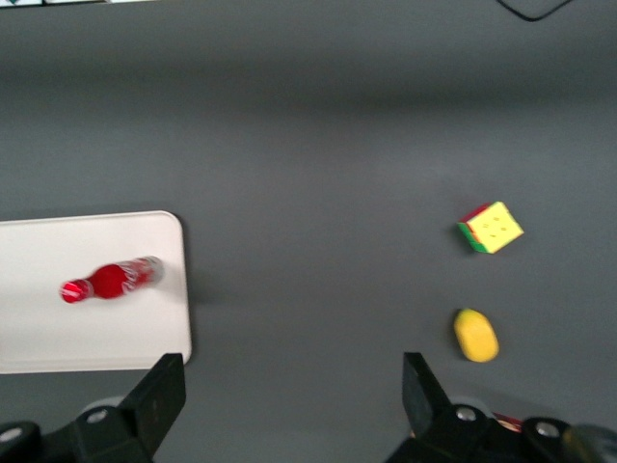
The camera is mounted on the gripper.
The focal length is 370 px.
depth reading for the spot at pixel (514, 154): 23.1 in.
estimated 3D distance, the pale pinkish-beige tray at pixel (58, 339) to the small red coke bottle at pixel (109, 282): 10.9 in.
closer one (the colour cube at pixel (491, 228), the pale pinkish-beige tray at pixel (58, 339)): The colour cube.
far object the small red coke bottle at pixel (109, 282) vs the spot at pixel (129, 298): The spot at pixel (129, 298).
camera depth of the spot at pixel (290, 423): 24.2 in.
